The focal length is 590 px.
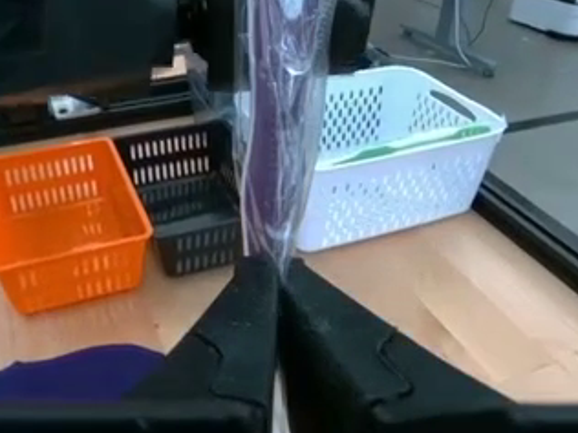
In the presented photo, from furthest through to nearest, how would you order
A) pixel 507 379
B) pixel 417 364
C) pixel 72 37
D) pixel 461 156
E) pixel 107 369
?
pixel 461 156 > pixel 507 379 > pixel 107 369 > pixel 72 37 > pixel 417 364

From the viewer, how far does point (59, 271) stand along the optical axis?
382 mm

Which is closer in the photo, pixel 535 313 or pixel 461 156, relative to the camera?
pixel 535 313

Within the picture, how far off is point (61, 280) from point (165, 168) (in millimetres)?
178

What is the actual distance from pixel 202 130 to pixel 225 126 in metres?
0.023

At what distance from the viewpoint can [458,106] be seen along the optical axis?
21.19 inches

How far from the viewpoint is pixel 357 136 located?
23.77 inches

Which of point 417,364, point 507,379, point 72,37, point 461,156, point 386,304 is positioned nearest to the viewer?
point 417,364

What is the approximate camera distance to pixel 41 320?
1.312 feet

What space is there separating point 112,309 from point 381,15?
11.594 ft

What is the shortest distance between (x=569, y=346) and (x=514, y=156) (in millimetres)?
2097

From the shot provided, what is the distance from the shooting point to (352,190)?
450 mm

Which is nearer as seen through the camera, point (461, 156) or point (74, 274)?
point (74, 274)

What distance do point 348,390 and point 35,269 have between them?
0.352 m

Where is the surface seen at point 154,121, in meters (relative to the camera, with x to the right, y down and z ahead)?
(-0.152, -0.107, 0.647)

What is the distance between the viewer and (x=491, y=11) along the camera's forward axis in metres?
3.800

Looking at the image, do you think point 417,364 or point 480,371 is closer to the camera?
point 417,364

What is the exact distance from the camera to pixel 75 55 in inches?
4.45

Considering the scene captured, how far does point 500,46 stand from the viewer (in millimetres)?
3386

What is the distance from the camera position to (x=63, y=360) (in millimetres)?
372

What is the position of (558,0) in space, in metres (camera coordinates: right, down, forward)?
(1.476, -1.201, 3.408)

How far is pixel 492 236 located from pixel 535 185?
6.045 ft

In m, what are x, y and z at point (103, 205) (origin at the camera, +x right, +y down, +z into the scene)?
(-0.166, -0.010, 0.510)
